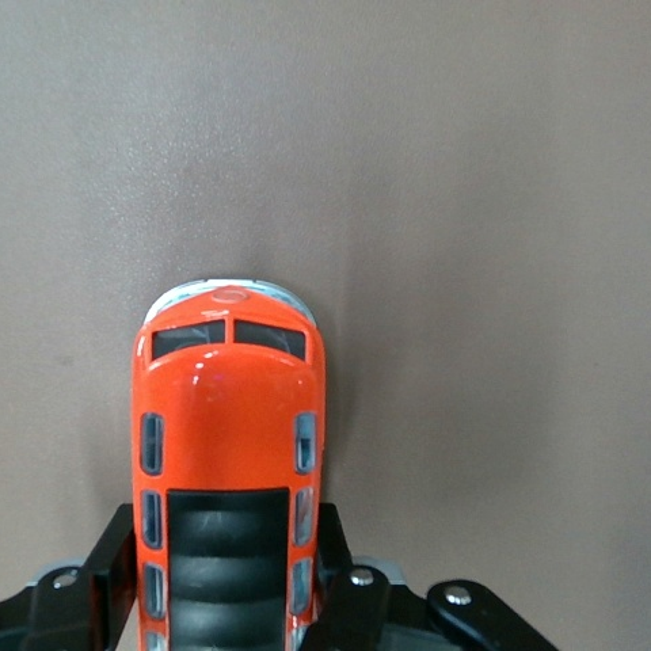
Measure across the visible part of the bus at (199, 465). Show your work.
Physical span ~ 4.4 cm
Edge pixels: (133, 465), (320, 465)
Span in the image = 320 - 133 = 187 px
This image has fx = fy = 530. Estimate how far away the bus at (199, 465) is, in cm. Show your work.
Depth = focal length * physical span / span in the image = 530 * 4.4 / 187 = 12.5 cm
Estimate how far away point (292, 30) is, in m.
0.148
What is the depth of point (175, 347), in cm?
12.0
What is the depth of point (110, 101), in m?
0.151
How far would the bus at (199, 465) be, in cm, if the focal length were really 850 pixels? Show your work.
Depth = focal length * physical span / span in the image = 850 * 4.4 / 187 = 20.0 cm
